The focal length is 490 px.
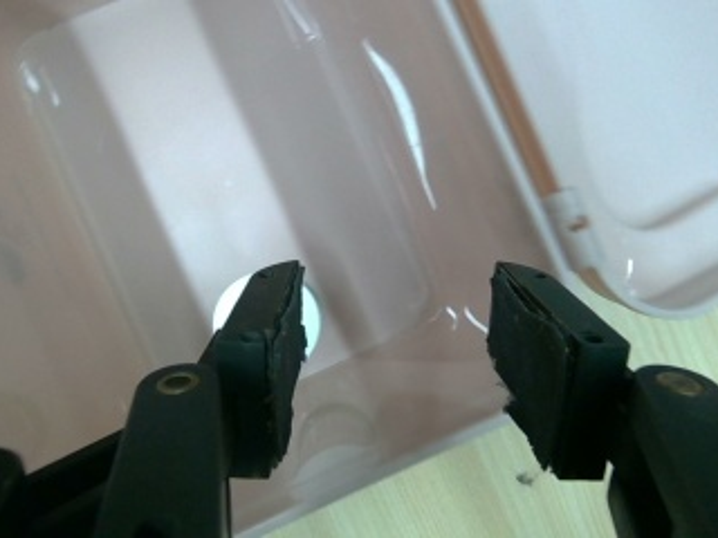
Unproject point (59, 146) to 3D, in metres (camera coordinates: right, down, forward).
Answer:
(-0.142, -0.058, 0.228)

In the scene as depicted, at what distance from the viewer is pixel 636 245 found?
0.139m

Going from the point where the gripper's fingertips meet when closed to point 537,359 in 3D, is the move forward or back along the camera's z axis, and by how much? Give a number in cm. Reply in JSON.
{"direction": "back", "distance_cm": 3.5}

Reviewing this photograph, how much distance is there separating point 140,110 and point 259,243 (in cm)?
8.5

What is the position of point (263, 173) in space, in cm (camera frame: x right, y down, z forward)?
(-4.6, -4.6, 23.7)

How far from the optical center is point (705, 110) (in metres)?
0.164

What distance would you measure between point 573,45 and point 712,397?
0.400 ft

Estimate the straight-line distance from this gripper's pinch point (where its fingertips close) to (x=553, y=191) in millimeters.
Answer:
51

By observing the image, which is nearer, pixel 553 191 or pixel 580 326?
pixel 580 326

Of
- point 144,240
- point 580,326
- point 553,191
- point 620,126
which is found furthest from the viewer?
point 144,240

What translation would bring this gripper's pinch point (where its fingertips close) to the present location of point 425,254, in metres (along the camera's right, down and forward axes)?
(0.025, -0.014, 0.129)

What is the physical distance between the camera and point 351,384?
236 millimetres

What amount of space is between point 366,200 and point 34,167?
159mm

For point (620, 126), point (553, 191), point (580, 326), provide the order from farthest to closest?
point (620, 126) → point (553, 191) → point (580, 326)

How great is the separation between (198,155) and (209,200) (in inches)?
0.88

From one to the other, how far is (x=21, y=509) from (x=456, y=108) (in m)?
0.235

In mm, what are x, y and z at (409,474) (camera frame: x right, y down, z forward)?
(25, 102, 243)

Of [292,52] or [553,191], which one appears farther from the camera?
[292,52]

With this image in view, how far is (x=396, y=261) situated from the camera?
0.240m

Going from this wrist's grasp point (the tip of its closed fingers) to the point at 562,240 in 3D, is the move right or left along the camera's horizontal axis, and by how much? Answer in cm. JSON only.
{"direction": "right", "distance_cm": 4.1}

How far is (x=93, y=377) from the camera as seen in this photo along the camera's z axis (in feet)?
0.755

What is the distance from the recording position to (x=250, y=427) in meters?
0.074

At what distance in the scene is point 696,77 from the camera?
0.540 feet

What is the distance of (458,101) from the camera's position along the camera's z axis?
0.244 meters

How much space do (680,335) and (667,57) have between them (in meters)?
0.153

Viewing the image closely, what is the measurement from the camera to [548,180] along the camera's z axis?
0.126 metres

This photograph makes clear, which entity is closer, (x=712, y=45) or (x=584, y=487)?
(x=712, y=45)
